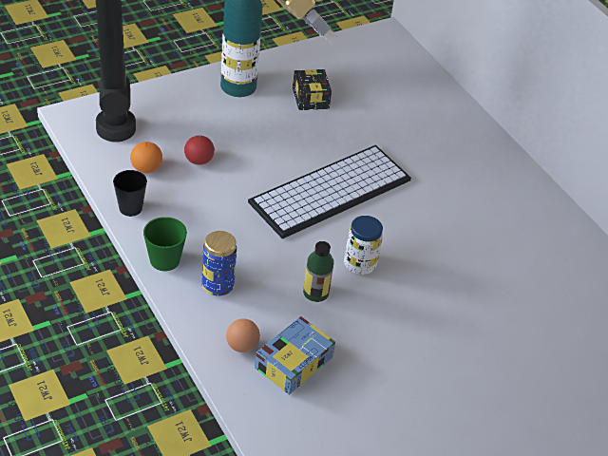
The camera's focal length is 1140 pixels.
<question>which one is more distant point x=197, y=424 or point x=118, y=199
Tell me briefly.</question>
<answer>Farther: point x=197, y=424</answer>
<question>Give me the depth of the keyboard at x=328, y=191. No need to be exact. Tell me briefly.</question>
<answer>8 ft from the camera.</answer>
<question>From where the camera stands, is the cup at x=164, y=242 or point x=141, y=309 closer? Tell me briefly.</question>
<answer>It looks like the cup at x=164, y=242 is nearer.</answer>
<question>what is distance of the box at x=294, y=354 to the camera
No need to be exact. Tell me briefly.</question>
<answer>Roughly 7 ft.</answer>
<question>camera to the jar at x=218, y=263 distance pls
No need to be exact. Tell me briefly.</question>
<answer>The depth is 7 ft.</answer>
